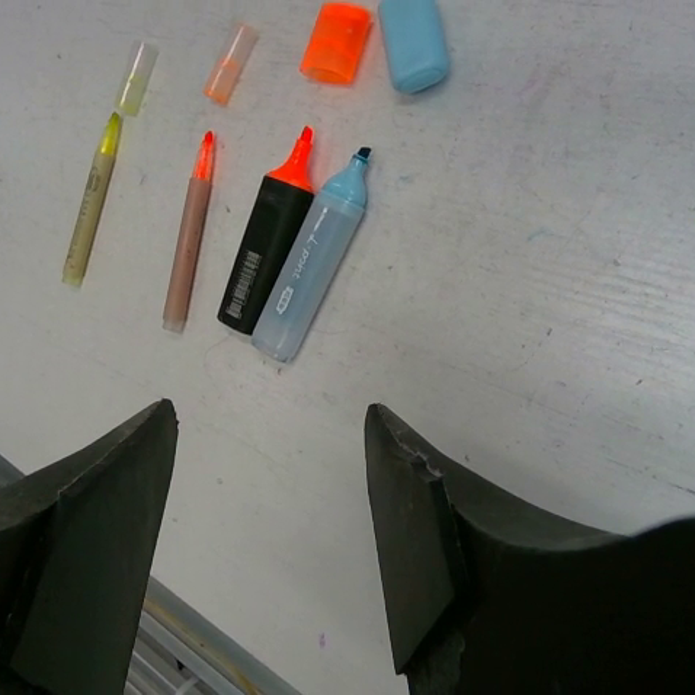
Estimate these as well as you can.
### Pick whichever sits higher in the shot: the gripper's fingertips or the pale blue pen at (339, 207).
The pale blue pen at (339, 207).

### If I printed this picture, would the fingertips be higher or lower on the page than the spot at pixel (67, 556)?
Higher.

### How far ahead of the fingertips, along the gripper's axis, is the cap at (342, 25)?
19.3 cm.

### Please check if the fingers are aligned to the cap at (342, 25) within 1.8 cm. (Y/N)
N.

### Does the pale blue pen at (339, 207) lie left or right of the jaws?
Right.

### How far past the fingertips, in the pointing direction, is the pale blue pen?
12.5 cm.

